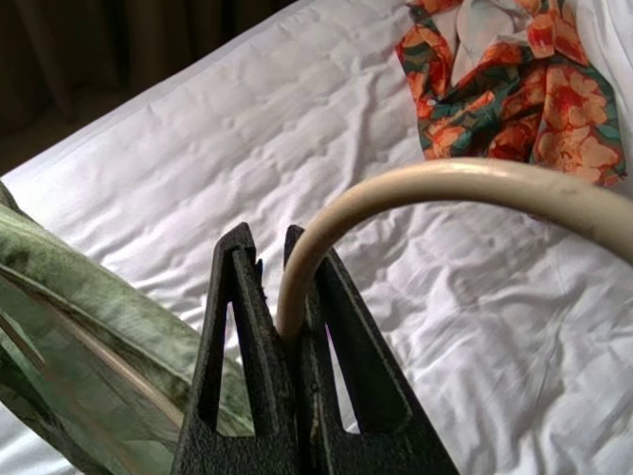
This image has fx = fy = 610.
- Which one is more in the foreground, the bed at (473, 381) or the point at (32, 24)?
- The bed at (473, 381)
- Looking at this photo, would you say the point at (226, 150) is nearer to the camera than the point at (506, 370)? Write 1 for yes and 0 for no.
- 0
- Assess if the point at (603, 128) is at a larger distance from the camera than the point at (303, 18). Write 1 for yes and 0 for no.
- 0
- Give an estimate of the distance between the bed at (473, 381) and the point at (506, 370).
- 43 millimeters
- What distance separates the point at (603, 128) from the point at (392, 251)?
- 299 millimeters
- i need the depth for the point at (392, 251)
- 819 millimeters
